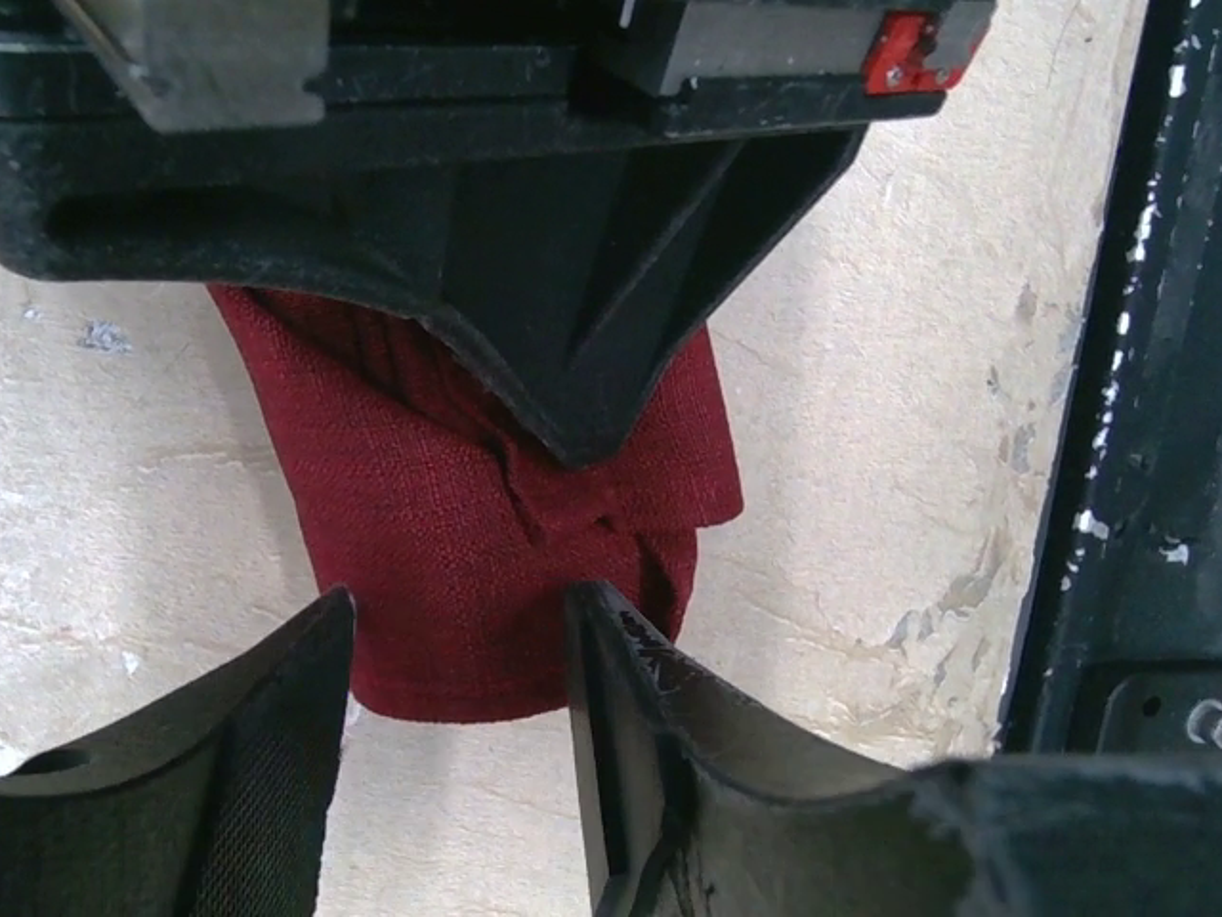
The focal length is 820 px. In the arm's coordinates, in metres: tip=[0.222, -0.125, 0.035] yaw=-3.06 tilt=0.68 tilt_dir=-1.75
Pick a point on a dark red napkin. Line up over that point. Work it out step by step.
Dark red napkin: at (453, 524)
Going straight down, the gripper lands at: (472, 605)
Error right in the image ≈ -0.004 m
Error up in the image ≈ 0.015 m
Image right, in the arm's axes = (cos(yaw), sin(yaw)) = (cos(-3.06), sin(-3.06)) = (-0.997, -0.082)
Image up, in the arm's axes = (-sin(yaw), cos(yaw)) = (0.082, -0.997)
Move = error right × image right + error up × image up = -0.004 × (-0.997, -0.082) + 0.015 × (0.082, -0.997) = (0.005, -0.015) m
New position = tip + move = (0.222, -0.125) + (0.005, -0.015) = (0.227, -0.140) m
Length of the move = √(0.005² + (-0.015)²) = 0.016 m
Lined up before moving (within 0.02 m)? 0.016 < 0.02, so yes
